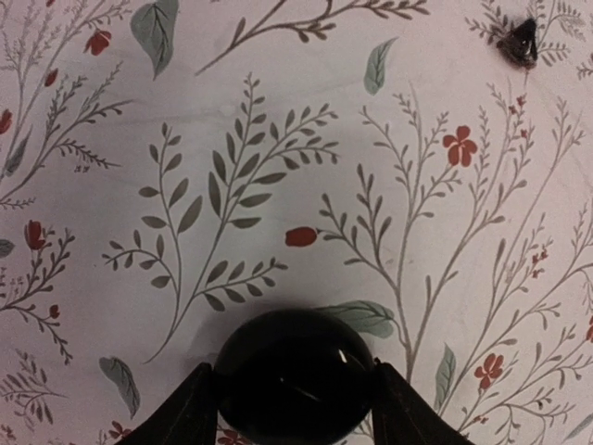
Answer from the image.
**Question:** How far from the camera would you say the spot at [94, 418] is?
1. 6.5 in
2. 3.8 in
3. 11.1 in
**Answer:** 2. 3.8 in

**Question:** What is the true 3D distance from the spot at [462, 288] to the spot at [51, 19]?
1. 7.8 in
2. 14.8 in
3. 4.1 in
4. 28.2 in
**Answer:** 1. 7.8 in

**Question:** What's the distance between the spot at [94, 418] and the spot at [150, 209]?
1. 3.8 in
2. 5.8 in
3. 2.5 in
**Answer:** 1. 3.8 in

**Question:** Now find how far the spot at [525, 203] is from the spot at [493, 252].
1. 0.9 in
2. 1.4 in
**Answer:** 1. 0.9 in

**Question:** Along the viewing direction, how far away is the spot at [302, 327]?
1. 1.9 in
2. 0.6 in
3. 1.1 in
4. 3.3 in
**Answer:** 4. 3.3 in

**Question:** Is it more than 2.1 in from the camera to the spot at [51, 19]?
1. Yes
2. No
**Answer:** 1. Yes

**Question:** Need depth of the spot at [462, 288] from the camera.
1. 7.8 in
2. 3.9 in
**Answer:** 2. 3.9 in

